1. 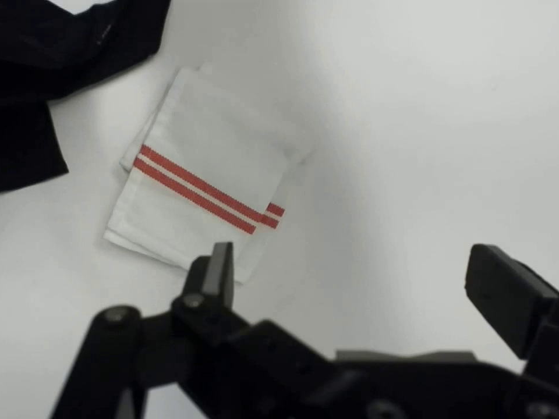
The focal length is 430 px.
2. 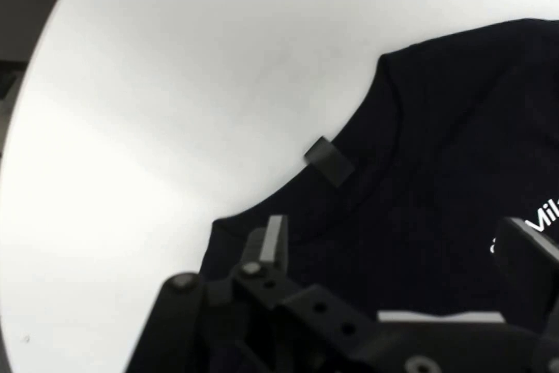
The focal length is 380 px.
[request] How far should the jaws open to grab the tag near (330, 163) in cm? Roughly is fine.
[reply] Around 2 centimeters
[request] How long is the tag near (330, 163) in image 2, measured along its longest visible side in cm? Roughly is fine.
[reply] Around 4 centimeters
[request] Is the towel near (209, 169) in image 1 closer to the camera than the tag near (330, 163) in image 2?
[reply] No
